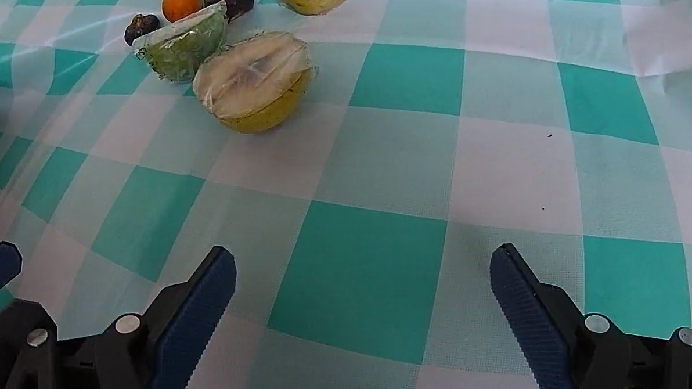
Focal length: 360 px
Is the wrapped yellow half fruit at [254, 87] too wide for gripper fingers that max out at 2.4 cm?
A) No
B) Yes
B
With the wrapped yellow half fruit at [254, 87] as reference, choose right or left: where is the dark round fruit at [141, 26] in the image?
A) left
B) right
A
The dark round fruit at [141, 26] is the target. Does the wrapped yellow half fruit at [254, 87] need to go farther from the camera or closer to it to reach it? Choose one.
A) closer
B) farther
B
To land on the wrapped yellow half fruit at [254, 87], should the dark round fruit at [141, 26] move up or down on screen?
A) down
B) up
A
